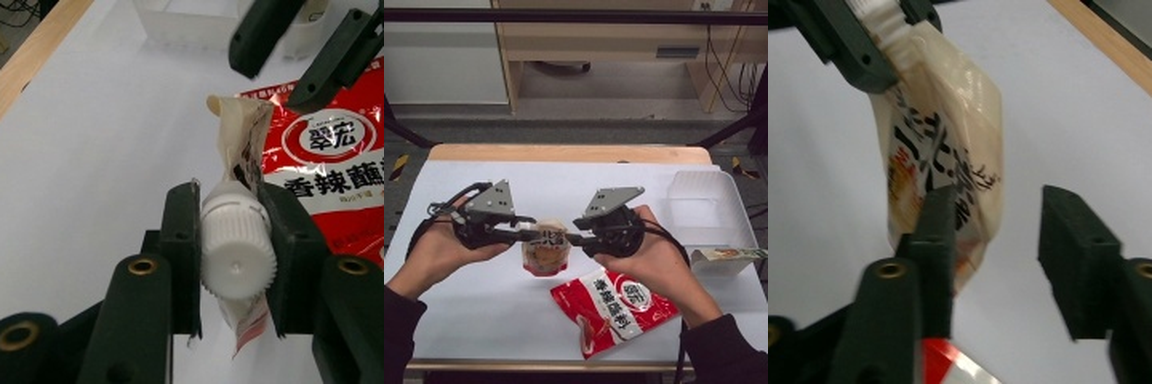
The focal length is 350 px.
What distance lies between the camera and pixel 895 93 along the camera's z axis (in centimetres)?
12.0

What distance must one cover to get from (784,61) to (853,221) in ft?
0.77

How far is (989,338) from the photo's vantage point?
0.25 m

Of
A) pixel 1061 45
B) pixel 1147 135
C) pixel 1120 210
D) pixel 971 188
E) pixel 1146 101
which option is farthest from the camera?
pixel 1061 45

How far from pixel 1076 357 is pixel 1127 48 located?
1.494ft

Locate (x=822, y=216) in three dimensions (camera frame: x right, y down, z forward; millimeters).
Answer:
(-115, 21, 295)

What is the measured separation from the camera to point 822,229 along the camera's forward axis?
288 millimetres

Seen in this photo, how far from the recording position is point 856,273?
0.27 m

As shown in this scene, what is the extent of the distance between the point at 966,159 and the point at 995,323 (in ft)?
0.63

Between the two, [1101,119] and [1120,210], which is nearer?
[1120,210]

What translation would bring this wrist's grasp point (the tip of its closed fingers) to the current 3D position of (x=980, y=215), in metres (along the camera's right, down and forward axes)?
(-0.005, 0.001, 0.001)

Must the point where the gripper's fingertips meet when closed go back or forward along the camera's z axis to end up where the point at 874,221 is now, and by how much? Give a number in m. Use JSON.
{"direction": "forward", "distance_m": 0.184}

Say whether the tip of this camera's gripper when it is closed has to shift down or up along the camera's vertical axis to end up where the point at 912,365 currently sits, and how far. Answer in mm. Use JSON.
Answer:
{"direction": "down", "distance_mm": 17}

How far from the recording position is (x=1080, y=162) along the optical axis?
0.35 m

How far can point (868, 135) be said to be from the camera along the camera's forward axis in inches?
13.77

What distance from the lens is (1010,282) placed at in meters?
0.28

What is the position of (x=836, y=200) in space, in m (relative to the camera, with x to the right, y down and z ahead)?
(-0.107, 0.008, 0.304)

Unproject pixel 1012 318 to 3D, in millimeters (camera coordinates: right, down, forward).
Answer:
(39, 95, 259)

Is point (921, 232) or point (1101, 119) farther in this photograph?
point (1101, 119)

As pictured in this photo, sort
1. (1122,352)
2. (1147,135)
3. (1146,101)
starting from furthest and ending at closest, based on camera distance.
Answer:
(1146,101), (1147,135), (1122,352)

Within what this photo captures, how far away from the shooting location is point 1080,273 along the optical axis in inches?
2.69

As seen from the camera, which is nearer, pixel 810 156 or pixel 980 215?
pixel 980 215

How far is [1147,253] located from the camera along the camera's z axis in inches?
11.75

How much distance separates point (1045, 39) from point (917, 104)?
0.42 m

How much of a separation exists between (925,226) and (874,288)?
0.02 meters

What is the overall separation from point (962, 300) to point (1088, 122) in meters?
0.25

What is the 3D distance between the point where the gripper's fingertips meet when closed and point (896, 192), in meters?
0.06
